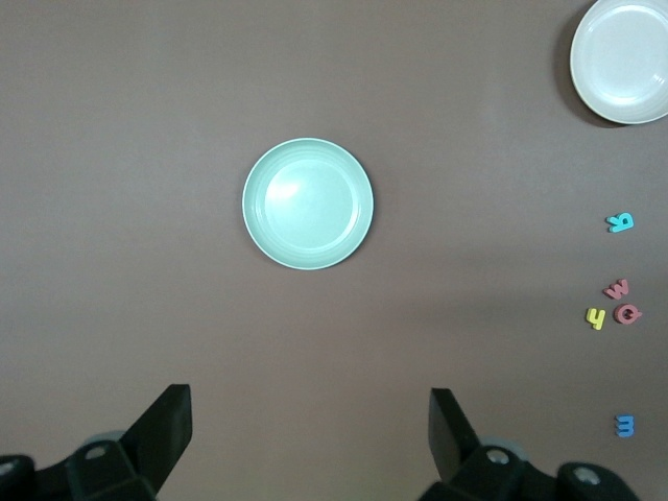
Prompt: Check whether the width of the plate at [307, 204] is under 0.47 m.
Response: Yep

Prompt: What is the distance between the camera and the plate at [307, 204]?
Response: 0.633 m

